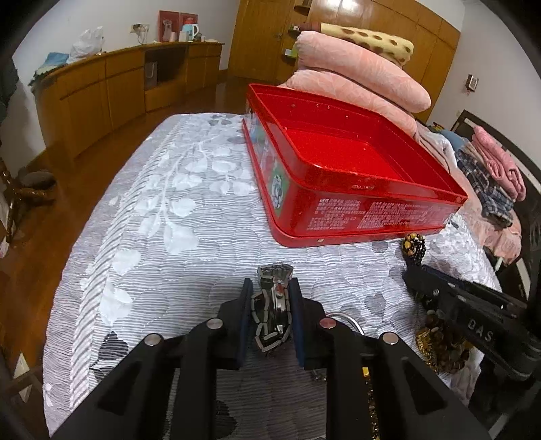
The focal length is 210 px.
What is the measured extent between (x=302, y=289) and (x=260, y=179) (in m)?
0.098

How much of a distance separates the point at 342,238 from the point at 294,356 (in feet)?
0.312

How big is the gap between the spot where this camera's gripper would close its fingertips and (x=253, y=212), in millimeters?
64

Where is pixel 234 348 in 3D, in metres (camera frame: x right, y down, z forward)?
(-0.013, 0.041, 0.064)

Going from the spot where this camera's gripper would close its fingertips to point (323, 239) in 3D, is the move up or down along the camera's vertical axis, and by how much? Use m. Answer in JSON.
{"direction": "up", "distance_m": 0.028}

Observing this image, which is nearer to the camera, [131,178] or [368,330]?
[368,330]

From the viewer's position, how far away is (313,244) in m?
0.153

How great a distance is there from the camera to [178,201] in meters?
0.159

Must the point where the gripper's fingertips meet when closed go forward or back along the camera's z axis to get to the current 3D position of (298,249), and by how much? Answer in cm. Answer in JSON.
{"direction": "forward", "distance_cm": 2.2}

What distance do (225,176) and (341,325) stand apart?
0.165m

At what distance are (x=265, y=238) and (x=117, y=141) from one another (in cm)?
143.6

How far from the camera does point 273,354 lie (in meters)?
0.101

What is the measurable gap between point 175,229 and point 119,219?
5.2 centimetres

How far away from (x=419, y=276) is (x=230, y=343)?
15.3cm

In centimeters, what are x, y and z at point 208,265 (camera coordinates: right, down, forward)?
(-4.0, 2.3, 12.9)

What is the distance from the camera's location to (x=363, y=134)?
0.331 meters

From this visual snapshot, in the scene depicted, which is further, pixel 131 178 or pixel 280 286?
pixel 131 178

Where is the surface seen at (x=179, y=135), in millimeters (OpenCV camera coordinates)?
(-119, -123, 230)

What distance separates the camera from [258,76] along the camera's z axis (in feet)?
9.508

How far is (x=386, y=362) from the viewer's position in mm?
50

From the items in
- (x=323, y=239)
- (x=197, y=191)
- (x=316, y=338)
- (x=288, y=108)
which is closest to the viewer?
(x=316, y=338)

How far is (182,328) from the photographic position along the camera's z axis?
0.327 ft

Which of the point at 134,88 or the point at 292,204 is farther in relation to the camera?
the point at 134,88

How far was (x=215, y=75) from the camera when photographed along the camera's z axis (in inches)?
79.80

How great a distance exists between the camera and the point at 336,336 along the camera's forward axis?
0.215 ft

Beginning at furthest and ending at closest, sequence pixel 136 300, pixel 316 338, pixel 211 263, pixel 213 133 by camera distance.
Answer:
pixel 213 133
pixel 211 263
pixel 136 300
pixel 316 338

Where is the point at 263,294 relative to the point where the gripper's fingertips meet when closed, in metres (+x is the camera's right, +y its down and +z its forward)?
(-0.004, -0.001, -0.025)
